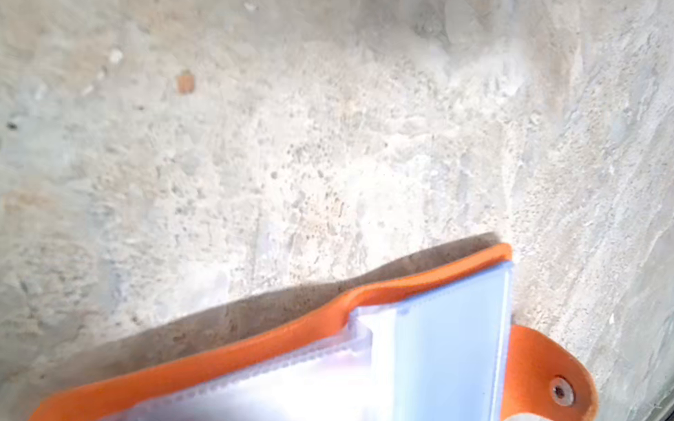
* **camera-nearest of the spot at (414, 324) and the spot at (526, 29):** The spot at (414, 324).
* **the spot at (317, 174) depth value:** 10.9 centimeters.
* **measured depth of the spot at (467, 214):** 15.1 centimeters.
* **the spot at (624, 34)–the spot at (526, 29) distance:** 7.5 centimeters.
